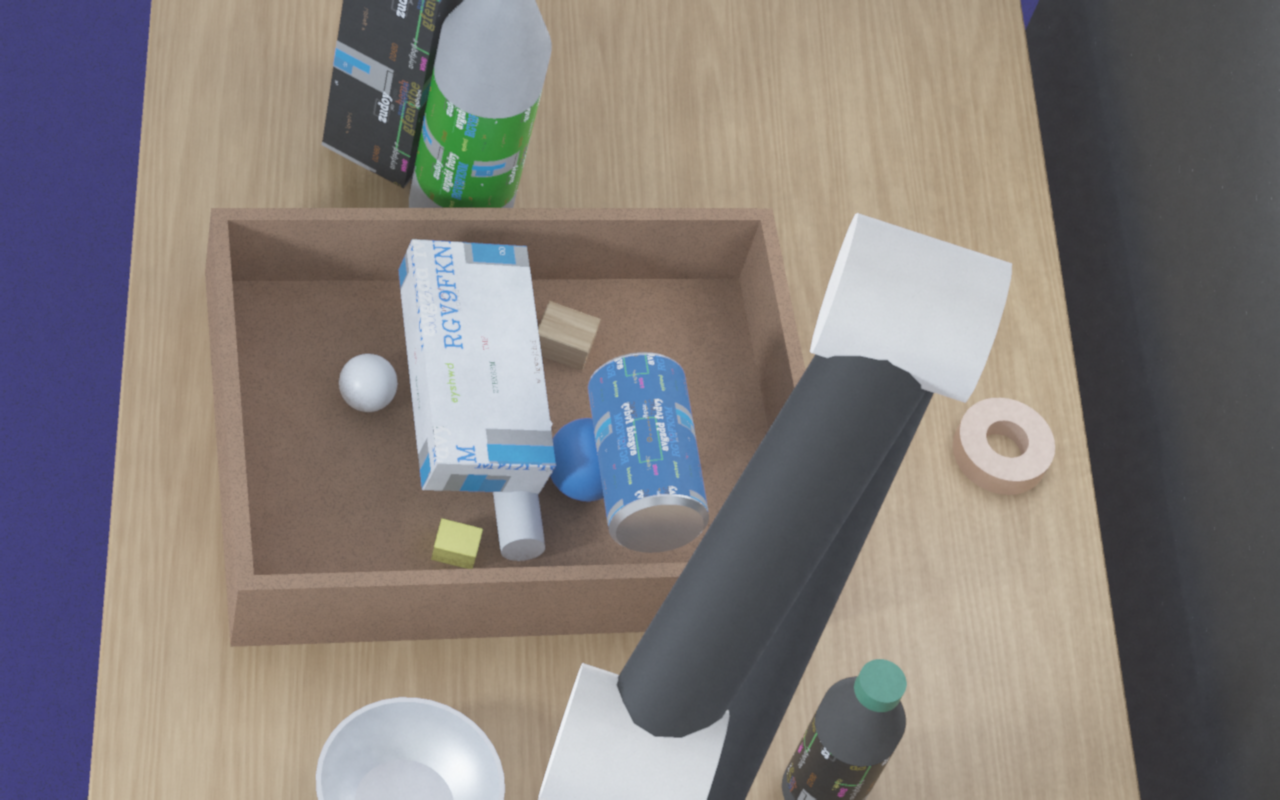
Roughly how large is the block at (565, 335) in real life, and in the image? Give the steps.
Real size: about 4.0 cm
Edge pixels: (539, 326), (591, 345)
Size in the image = sqrt((591 - 539)^2 + (345 - 326)^2) = 55 px
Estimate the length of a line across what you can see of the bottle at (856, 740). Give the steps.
Real size: about 5.4 cm
Edge pixels: (812, 717), (889, 758)
Size in the image = sqrt((889 - 812)^2 + (758 - 717)^2) = 87 px
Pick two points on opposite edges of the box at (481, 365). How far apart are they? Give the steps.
Real size: about 9.0 cm
Edge pixels: (410, 373), (541, 359)
Size in the image = sqrt((541 - 410)^2 + (373 - 359)^2) = 132 px
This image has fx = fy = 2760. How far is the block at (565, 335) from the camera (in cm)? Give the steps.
Distance from the camera = focal length * real size / size in the image = 2760 * 4.0 / 55 = 200.7 cm
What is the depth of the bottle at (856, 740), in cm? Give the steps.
Distance from the camera = focal length * real size / size in the image = 2760 * 5.4 / 87 = 171.3 cm
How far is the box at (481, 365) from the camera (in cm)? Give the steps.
Distance from the camera = focal length * real size / size in the image = 2760 * 9.0 / 132 = 188.2 cm
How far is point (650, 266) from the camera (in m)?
2.003
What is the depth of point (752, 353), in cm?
199.7
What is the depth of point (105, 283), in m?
2.707
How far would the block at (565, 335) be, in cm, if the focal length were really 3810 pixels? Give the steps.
Distance from the camera = focal length * real size / size in the image = 3810 * 4.0 / 55 = 277.1 cm
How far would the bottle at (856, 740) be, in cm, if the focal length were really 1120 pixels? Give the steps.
Distance from the camera = focal length * real size / size in the image = 1120 * 5.4 / 87 = 69.5 cm
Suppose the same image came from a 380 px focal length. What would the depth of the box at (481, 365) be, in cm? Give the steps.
Distance from the camera = focal length * real size / size in the image = 380 * 9.0 / 132 = 25.9 cm
